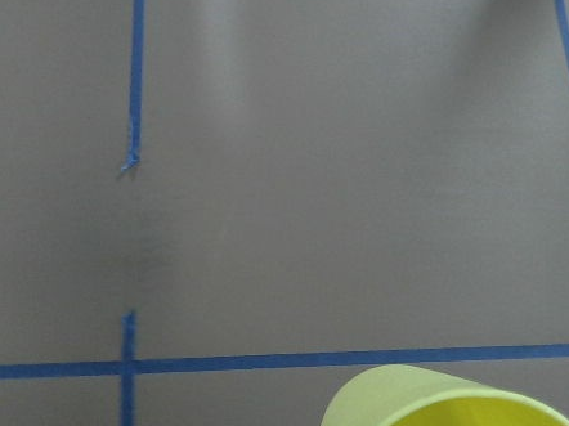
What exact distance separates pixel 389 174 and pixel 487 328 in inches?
5.73

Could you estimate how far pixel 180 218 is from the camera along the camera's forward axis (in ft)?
1.563

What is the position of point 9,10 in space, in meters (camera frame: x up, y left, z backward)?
(0.179, 0.243, -0.530)

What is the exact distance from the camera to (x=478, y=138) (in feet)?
1.706

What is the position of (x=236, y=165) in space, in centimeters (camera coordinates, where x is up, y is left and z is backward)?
(3.9, 4.0, -49.5)

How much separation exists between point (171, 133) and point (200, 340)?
174 millimetres

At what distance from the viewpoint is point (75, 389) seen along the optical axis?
428 millimetres

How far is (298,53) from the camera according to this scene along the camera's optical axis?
536 mm

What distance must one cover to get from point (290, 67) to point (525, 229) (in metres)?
0.244

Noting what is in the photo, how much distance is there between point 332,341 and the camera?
452mm

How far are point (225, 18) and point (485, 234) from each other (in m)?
0.296

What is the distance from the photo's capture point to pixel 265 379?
43.9cm

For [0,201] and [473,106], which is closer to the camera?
[0,201]

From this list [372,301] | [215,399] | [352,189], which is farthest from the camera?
[352,189]

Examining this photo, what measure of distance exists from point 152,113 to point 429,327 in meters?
0.285

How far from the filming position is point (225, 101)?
0.515m

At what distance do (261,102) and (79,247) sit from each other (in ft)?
0.633

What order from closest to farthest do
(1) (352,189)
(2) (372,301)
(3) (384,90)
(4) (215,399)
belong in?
(4) (215,399) < (2) (372,301) < (1) (352,189) < (3) (384,90)

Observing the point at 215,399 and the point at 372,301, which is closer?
the point at 215,399

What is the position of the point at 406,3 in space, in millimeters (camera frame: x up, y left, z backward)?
(197, -114, -563)

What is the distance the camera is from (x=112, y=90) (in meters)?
0.511

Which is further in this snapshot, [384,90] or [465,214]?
[384,90]

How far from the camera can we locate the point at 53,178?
0.480 meters
